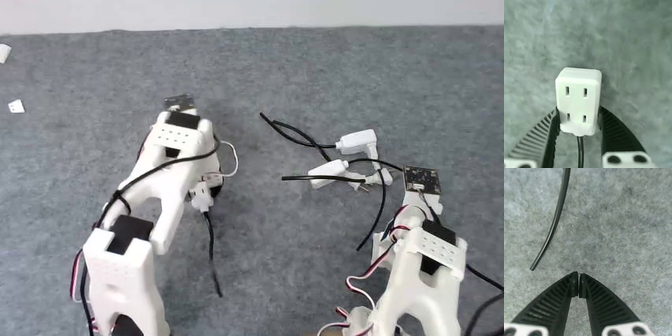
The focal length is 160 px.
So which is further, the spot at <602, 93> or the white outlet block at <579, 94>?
The spot at <602, 93>.

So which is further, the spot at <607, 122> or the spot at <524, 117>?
The spot at <524, 117>.

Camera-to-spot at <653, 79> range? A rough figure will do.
Roughly 0.12 m.

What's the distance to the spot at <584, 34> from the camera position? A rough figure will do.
Roughly 0.10 m.

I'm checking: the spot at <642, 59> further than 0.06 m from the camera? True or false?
True.

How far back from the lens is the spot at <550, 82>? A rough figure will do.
Roughly 0.12 m.

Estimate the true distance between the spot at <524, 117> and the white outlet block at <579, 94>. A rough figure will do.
Roughly 0.06 m.

